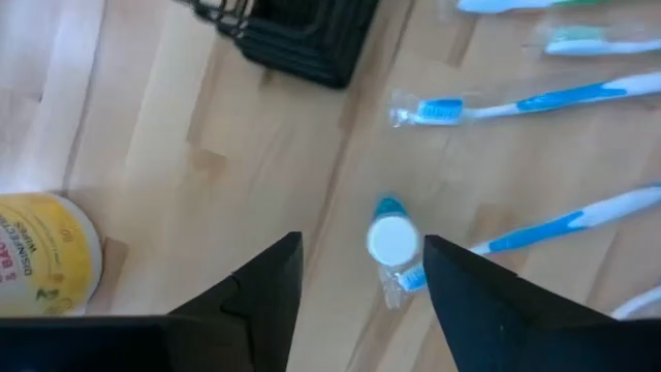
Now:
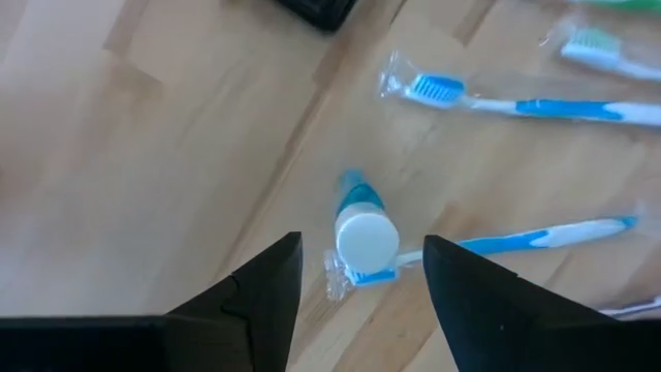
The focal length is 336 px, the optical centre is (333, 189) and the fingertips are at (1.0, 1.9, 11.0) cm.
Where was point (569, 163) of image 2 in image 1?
[587, 144]
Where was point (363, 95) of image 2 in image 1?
[381, 130]
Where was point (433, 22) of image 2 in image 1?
[425, 57]
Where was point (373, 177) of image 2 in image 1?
[406, 195]
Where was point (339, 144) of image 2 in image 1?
[370, 174]
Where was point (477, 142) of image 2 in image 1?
[491, 145]
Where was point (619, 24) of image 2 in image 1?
[596, 15]
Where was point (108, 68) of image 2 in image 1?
[190, 155]
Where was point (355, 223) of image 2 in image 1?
[380, 228]
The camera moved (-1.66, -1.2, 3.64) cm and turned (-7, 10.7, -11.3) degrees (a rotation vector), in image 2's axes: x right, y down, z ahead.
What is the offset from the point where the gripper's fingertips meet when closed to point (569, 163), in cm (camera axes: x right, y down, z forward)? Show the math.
Match in image 1: (587, 144)
Lens distortion: small
With the camera's turn undone = (587, 144) rotated by (7, -10.7, 11.3) degrees = (510, 149)
Shift in x = 510 - 569 = -59 px
Pixels from centre = 510 - 333 = 177 px
Depth = (focal length * move right - pixels from centre * move ahead) / shift = (336 * (-1.66) - 177 * 3.64) / (-59) = (-557.76 - 644.28) / (-59) = -1202.04 / (-59) = 20.4 cm
Right of the camera ≈ 14.6 cm
Down from the camera ≈ -1.6 cm
Offset = (right, down, depth) - fingertips = (14.6, -1.6, 20.4) - (1.0, 1.9, 11.0) = (13.6, -3.5, 9.4) cm
Is that point where the fingertips would close? no
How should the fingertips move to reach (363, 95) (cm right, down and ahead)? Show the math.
Match in image 1: (381, 130)
Lens distortion: small
With the camera's turn undone = (381, 130) rotated by (7, -10.7, 11.3) degrees = (334, 92)
Shift in x = 334 - 363 = -29 px
Pixels from centre = 334 - 333 = 1 px
Depth = (focal length * move right - pixels from centre * move ahead) / shift = (336 * (-1.66) - 1 * 3.64) / (-29) = (-557.76 - 3.64) / (-29) = -561.4 / (-29) = 19.4 cm
Right of the camera = (x - centre x) * depth / focal length = (363 - 333) * 19.4 / 336 = 1.7 cm
Down from the camera = (y - centre y) * depth / focal length = (95 - 189) * 19.4 / 336 = -5.4 cm
Offset = (right, down, depth) - fingertips = (1.7, -5.4, 19.4) - (1.0, 1.9, 11.0) = (0.7, -7.3, 8.4) cm
Is that point where the fingertips would close? no
